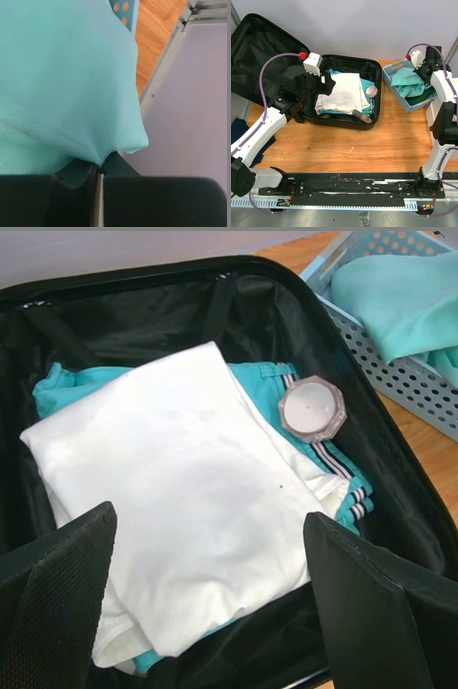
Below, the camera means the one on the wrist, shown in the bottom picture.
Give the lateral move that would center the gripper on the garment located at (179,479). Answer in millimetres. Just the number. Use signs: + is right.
-29
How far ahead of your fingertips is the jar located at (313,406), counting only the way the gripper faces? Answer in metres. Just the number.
0.238
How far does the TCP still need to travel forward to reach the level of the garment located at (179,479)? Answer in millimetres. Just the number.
144
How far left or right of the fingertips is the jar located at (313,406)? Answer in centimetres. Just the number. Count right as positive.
+10.4
